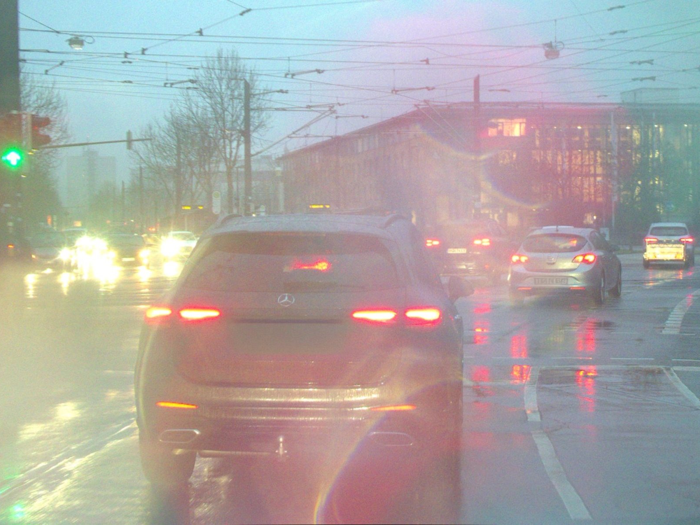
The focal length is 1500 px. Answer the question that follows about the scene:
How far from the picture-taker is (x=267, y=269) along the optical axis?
7724mm

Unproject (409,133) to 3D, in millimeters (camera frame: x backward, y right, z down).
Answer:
(-7628, 303, -652)

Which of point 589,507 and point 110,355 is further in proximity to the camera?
point 589,507

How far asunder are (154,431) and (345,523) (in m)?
1.08

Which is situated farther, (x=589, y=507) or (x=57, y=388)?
(x=589, y=507)

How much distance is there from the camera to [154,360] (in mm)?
7691

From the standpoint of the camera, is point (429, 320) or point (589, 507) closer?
point (429, 320)

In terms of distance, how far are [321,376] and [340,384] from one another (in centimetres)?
10

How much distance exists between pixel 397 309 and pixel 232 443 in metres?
1.09

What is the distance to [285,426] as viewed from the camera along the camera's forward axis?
765 cm

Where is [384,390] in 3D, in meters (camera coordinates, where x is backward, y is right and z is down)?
(-7.62, 0.17, 0.65)

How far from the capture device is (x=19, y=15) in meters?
22.5

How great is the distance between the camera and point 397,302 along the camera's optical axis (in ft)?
25.1

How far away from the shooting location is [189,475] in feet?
25.1

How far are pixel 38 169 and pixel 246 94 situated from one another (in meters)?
15.3

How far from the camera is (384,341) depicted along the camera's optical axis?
7657mm

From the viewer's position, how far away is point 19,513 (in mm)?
7666

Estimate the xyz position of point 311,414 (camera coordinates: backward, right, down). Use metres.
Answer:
(-7.60, -0.19, 0.76)

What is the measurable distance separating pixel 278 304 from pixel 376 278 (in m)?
0.52

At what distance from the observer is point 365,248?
770 cm

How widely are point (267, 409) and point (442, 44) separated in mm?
2031
